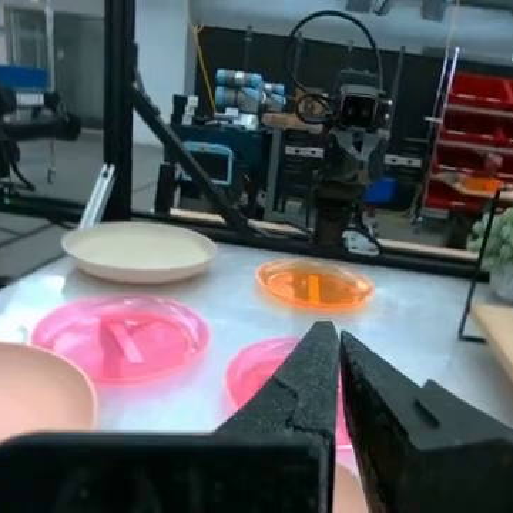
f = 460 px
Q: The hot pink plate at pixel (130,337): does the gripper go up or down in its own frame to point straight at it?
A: down
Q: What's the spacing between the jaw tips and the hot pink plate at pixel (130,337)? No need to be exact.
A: around 0.37 metres
